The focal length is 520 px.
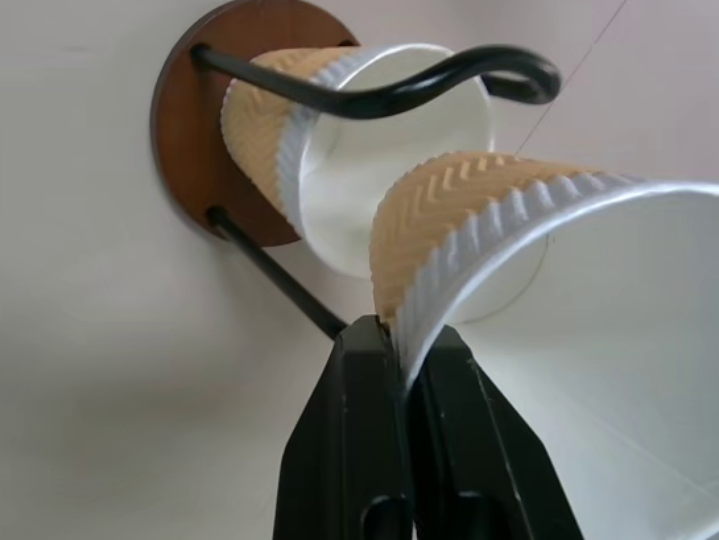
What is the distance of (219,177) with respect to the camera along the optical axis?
224 mm

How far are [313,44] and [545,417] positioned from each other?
179 mm

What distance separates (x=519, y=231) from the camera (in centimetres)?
7.5

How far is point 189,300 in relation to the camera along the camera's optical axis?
0.815 ft

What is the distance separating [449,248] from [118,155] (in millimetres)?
173

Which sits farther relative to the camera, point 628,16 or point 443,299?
point 628,16

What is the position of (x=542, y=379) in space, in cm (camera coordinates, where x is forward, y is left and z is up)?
(13.3, -4.6, -2.8)

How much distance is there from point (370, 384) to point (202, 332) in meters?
0.209

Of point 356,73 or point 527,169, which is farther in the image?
point 356,73

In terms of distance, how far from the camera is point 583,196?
0.078m

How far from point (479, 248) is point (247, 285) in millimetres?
201

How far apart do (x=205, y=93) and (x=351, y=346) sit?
16.7 centimetres

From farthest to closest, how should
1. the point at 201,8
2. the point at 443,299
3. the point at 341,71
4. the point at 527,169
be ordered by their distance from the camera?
the point at 201,8 → the point at 341,71 → the point at 527,169 → the point at 443,299

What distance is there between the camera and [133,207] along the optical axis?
0.217 meters

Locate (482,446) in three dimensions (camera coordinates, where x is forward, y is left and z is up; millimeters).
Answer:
(63, -15, -21)

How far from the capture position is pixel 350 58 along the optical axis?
15.3cm

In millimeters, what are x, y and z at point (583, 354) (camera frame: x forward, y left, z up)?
(128, -54, -20)

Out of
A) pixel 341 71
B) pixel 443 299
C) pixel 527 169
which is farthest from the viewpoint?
pixel 341 71

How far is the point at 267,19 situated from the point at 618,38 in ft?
0.839

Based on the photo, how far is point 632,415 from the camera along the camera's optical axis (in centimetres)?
11.6

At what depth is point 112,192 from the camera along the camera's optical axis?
21.0 centimetres

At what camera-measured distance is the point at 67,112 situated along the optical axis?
0.622ft

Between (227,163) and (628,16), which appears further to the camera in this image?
(628,16)
